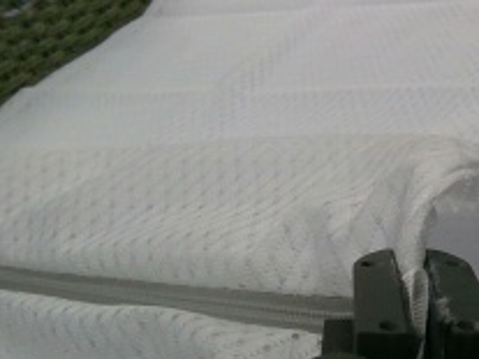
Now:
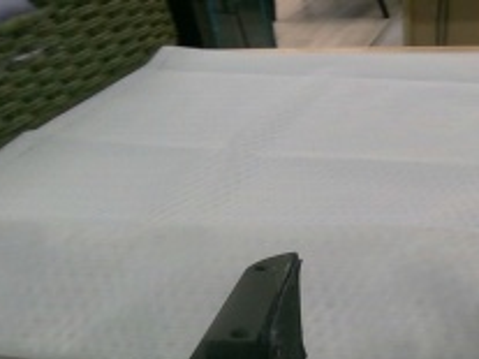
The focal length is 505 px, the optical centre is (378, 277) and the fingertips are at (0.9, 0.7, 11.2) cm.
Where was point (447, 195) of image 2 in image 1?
[439, 117]
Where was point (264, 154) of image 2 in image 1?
[255, 92]
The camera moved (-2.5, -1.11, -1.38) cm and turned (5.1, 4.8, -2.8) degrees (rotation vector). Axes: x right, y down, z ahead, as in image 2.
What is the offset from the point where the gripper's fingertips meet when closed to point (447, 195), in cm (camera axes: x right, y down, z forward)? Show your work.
Match in image 1: (439, 117)
Lens distortion: small
Without the rotation = (439, 117) rotated by (-5.1, -4.8, 2.8) degrees = (402, 168)
Shift in x = 402 - 447 = -45 px
Pixels from centre = 402 - 378 = 24 px
Depth = (focal length · move right - pixels from centre · move ahead) / shift = (505 · (-2.5) - 24 · (-1.38)) / (-45) = (-1262.5 - (-33.12)) / (-45) = -1229.38 / (-45) = 27.3 cm
Right of the camera = (x - centre x) · depth / focal length = (447 - 378) · 27.3 / 505 = 3.7 cm
Down from the camera = (y - centre y) · depth / focal length = (195 - 277) · 27.3 / 505 = -4.4 cm
From the fingertips = (right, down, depth) - fingertips = (3.7, -4.4, 27.3) - (0.9, 0.7, 11.2) = (2.8, -5.1, 16.1) cm
Between the fingers? no
